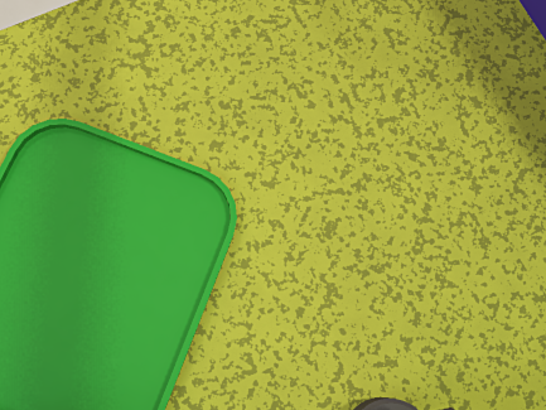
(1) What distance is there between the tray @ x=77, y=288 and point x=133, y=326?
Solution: 6.4 centimeters
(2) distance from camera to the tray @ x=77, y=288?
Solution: 57.4 centimeters
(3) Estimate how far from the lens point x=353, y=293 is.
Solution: 60.4 centimeters
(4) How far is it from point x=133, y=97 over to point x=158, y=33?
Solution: 7.9 centimeters
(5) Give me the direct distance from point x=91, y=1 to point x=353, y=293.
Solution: 41.6 centimeters
